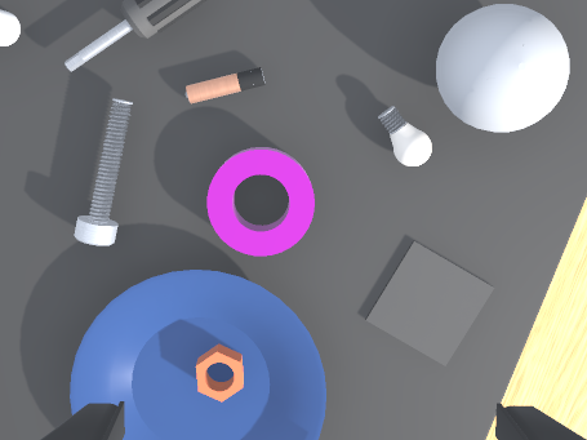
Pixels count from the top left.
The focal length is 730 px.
In this image, the battery sits on the gripper's left.
Lining my fingers up with the roll of tape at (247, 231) takes a sideways move of 1.7 centimetres to the left.
In the plane normal to the approach direction, the tool must move to align with the screwdriver by 6.5 centimetres to the left and 10.5 centimetres up.
The remaining forward travel before the fingers are even with the ball is 22.5 centimetres.
Measured from the fingertips, the plate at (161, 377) is 31.6 centimetres away.
